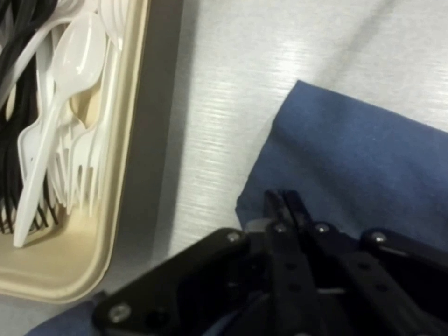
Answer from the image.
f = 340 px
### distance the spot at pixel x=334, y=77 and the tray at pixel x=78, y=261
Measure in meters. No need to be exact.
~0.16 m

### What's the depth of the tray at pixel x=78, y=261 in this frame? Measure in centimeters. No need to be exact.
~16 cm

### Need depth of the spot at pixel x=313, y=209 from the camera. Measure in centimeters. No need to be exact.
~18 cm

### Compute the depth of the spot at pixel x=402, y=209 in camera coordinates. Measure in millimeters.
~167 mm

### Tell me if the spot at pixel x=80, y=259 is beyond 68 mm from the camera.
Yes

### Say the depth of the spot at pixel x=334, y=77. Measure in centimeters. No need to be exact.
~19 cm

